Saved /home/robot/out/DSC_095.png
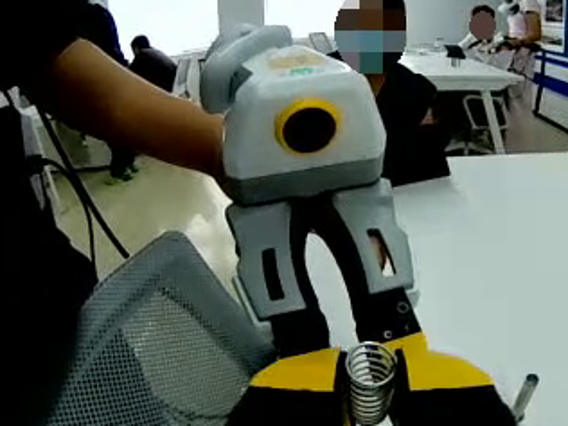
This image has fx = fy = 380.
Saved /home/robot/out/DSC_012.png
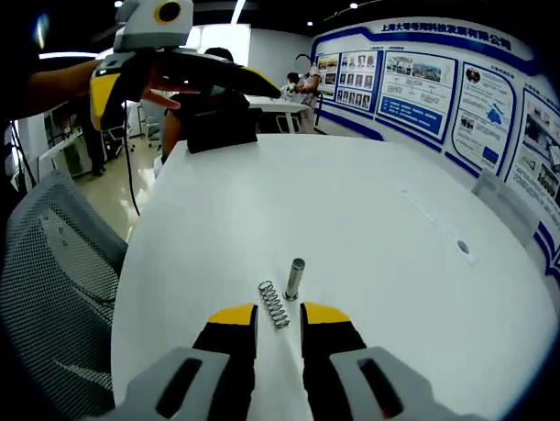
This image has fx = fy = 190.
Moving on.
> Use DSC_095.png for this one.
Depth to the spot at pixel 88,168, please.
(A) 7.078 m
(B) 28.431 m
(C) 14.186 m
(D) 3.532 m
(D) 3.532 m
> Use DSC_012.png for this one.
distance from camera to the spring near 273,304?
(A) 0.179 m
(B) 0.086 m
(A) 0.179 m
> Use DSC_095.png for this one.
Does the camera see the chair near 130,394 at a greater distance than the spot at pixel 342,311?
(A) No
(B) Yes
(A) No
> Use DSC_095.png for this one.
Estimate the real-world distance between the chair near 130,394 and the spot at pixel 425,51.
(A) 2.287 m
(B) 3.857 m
(B) 3.857 m
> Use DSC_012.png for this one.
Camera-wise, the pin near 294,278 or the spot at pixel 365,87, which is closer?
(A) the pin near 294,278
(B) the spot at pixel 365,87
(A) the pin near 294,278
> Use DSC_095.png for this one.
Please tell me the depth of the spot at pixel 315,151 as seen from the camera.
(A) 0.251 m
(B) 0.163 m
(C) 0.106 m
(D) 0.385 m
(B) 0.163 m
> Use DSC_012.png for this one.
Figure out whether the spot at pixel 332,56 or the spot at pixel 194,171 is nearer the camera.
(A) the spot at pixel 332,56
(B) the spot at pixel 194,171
(B) the spot at pixel 194,171
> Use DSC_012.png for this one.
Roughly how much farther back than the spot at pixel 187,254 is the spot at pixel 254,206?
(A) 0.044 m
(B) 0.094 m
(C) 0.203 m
(B) 0.094 m
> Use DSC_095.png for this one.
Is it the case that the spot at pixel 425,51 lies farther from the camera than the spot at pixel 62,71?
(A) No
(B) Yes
(B) Yes
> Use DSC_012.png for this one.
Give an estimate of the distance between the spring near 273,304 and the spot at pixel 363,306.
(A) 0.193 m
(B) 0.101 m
(B) 0.101 m
